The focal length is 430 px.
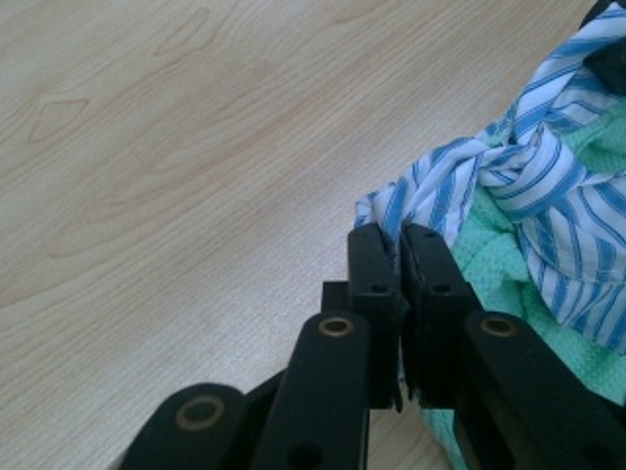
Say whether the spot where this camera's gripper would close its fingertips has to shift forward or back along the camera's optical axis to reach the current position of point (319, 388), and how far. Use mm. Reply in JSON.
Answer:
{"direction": "back", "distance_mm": 55}

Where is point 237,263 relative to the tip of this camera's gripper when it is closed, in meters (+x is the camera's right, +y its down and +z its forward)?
(-0.050, 0.004, 0.069)

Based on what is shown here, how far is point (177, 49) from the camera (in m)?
0.212

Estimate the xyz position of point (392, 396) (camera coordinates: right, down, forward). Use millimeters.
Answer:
(15, 30, 77)

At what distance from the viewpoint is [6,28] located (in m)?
0.218

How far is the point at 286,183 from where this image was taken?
190 mm

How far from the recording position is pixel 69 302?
17.9 centimetres

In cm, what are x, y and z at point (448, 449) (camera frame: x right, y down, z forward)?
(5.1, 8.0, 15.4)

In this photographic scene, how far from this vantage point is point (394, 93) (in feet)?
0.661

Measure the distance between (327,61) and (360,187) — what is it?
6.8 cm

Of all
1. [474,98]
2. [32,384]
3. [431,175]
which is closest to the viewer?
[431,175]

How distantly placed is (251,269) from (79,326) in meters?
0.071

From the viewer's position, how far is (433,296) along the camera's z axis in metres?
0.071

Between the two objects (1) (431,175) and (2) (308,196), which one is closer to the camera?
(1) (431,175)

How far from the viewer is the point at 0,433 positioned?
16.6 centimetres

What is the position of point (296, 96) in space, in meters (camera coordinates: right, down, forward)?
(-0.007, -0.065, 0.203)

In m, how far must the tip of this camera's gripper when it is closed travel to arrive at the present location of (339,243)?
0.070

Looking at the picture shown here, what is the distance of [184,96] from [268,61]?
0.143 feet

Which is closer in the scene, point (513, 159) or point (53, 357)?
point (513, 159)

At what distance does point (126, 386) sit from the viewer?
169 mm

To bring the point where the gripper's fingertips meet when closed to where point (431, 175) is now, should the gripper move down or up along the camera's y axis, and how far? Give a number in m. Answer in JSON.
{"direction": "up", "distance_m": 0.021}

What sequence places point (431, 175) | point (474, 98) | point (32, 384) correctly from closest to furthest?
point (431, 175) → point (32, 384) → point (474, 98)

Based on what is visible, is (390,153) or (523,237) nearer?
(523,237)

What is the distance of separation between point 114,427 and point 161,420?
13.1cm

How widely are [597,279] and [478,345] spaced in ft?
0.225

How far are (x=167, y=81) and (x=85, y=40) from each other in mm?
48

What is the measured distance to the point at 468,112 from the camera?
19.7cm
